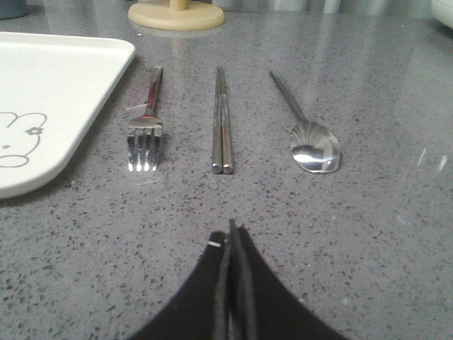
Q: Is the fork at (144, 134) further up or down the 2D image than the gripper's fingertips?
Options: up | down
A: up
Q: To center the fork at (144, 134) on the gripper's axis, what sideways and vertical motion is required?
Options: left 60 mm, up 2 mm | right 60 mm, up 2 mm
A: left 60 mm, up 2 mm
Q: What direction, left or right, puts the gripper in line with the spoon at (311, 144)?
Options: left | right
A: right
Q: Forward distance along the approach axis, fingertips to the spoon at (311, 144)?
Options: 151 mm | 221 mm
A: 151 mm
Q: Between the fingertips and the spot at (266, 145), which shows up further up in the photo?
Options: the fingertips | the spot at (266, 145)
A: the spot at (266, 145)
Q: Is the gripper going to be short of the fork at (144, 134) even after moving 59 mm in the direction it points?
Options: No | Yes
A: Yes
